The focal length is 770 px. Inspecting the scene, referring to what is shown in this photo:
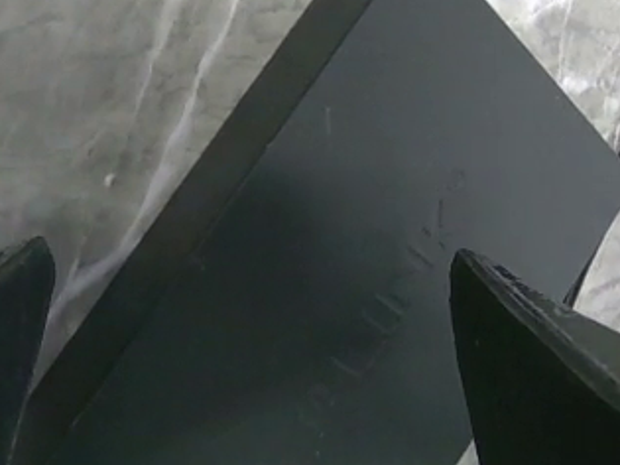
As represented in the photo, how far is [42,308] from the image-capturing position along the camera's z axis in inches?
5.73

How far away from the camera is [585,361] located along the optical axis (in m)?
0.092

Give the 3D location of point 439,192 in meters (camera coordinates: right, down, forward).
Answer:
(0.030, -0.009, 0.179)

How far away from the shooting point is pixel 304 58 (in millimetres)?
163

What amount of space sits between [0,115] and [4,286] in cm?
4.4

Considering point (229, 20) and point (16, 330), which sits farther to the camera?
point (229, 20)

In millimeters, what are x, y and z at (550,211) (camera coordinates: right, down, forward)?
(61, -5, 198)

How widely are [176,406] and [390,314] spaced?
53mm

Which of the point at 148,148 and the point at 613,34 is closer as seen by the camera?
the point at 148,148

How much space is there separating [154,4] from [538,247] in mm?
112

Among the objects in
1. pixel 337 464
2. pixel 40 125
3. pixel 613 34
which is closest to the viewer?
pixel 40 125

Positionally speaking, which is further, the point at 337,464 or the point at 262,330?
the point at 337,464

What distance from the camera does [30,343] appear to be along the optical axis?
13.8 centimetres

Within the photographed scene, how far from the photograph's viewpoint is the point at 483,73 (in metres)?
0.175

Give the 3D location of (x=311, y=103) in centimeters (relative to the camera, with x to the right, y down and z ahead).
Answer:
(0.0, -2.6, 15.6)

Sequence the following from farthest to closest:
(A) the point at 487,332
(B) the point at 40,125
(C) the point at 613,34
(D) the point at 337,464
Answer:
(C) the point at 613,34 > (D) the point at 337,464 > (B) the point at 40,125 > (A) the point at 487,332

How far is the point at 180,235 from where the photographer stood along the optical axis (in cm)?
16.0

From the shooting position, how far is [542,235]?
7.84 inches

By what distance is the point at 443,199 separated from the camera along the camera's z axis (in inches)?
7.08

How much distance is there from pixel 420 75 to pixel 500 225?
46 millimetres

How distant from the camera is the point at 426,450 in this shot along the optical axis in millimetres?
200

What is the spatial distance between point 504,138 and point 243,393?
0.085 metres

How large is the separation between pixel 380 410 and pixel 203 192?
69 mm
